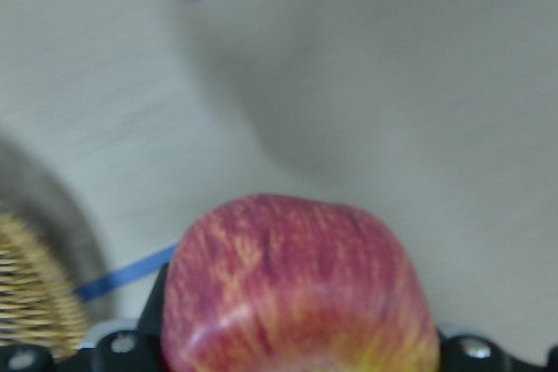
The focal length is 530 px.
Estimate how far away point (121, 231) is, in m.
0.284
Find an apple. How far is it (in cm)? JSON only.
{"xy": [294, 297], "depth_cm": 10.8}
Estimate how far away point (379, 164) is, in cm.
27.7
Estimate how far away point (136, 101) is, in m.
0.275
